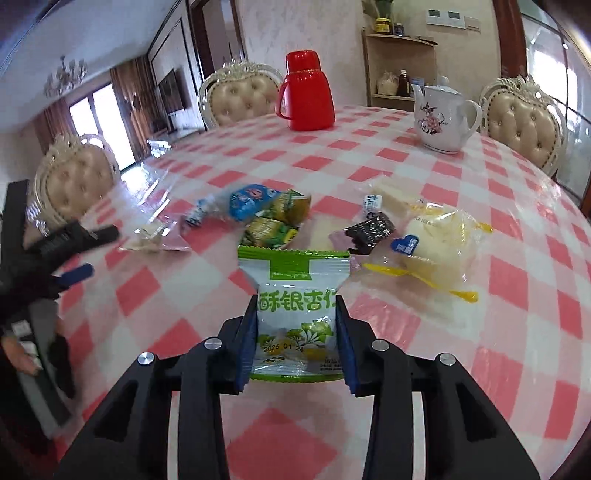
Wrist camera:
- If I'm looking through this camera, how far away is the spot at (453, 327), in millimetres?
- Close to 139 millimetres.
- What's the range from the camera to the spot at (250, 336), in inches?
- It's roughly 3.5 inches from the lens.
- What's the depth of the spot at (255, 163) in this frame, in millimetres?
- Looks like 425 millimetres.
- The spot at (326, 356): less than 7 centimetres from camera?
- no
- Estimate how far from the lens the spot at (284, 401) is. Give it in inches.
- The spot at (284, 401) sits about 4.9 inches away.
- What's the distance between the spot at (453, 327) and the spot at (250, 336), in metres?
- Just about 0.154 metres.
